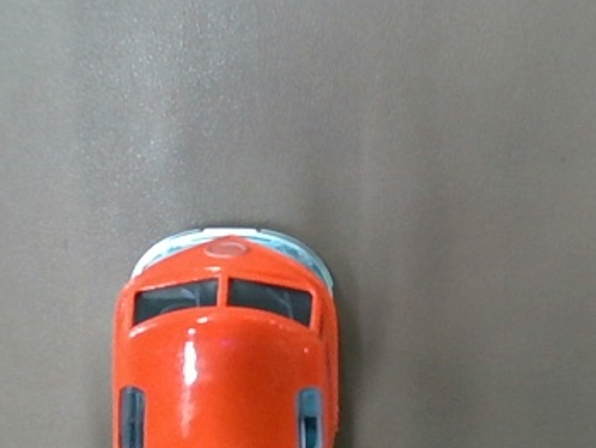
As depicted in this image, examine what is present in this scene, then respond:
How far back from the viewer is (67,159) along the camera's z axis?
0.537 feet

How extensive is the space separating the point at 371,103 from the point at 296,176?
1.00 inches

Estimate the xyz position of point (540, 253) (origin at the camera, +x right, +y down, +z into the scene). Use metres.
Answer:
(0.059, 0.007, 0.165)

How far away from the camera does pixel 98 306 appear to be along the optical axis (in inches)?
6.55

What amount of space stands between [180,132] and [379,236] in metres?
0.056

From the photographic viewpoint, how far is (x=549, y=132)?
16.3 cm

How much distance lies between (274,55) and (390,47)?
0.028 m

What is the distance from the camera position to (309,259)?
157 mm

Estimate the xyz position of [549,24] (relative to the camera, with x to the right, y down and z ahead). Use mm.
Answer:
(59, -47, 161)

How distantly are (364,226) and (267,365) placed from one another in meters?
0.054

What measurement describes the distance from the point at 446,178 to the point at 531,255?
2.8cm

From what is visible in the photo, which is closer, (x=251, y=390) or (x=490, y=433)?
(x=251, y=390)

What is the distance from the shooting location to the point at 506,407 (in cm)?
16.8

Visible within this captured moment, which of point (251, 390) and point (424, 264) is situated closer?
point (251, 390)

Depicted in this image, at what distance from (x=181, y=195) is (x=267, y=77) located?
0.036m

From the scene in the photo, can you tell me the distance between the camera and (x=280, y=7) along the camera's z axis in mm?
161

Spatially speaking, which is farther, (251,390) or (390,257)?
(390,257)

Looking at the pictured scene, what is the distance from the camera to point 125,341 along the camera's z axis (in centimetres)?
12.7

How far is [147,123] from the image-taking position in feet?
0.534

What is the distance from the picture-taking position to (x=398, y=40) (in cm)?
16.1

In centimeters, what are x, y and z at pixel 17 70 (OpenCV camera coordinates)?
(-7.0, -3.8, 16.2)
